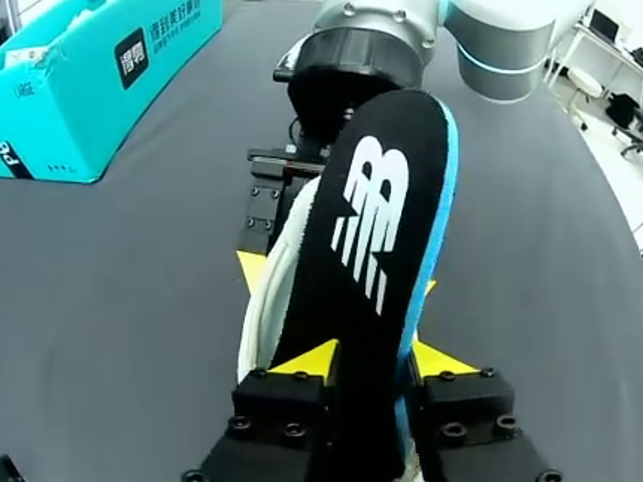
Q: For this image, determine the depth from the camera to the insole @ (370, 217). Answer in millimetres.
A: 103
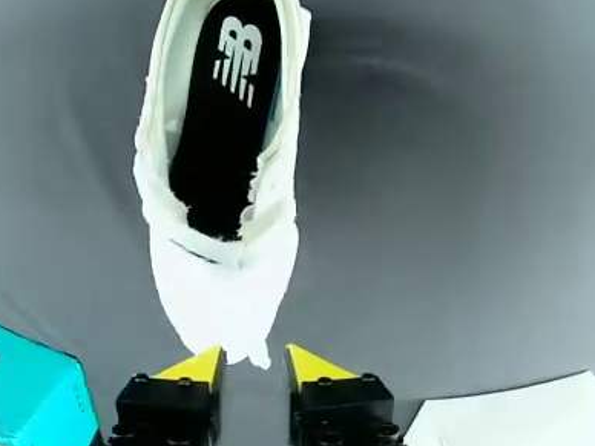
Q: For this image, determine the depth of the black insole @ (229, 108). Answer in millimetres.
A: 196
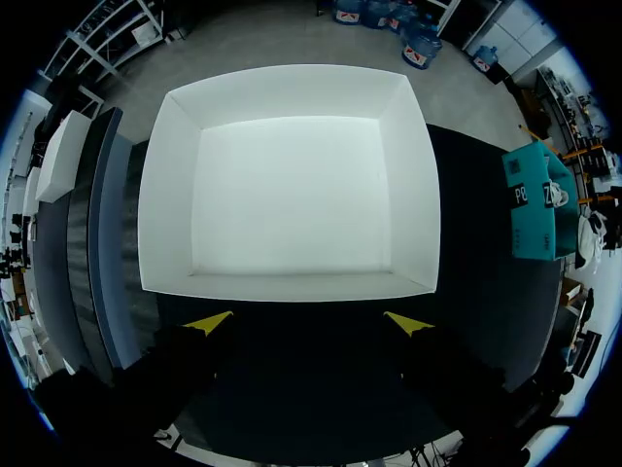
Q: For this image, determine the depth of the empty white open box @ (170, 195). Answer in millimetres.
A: 271
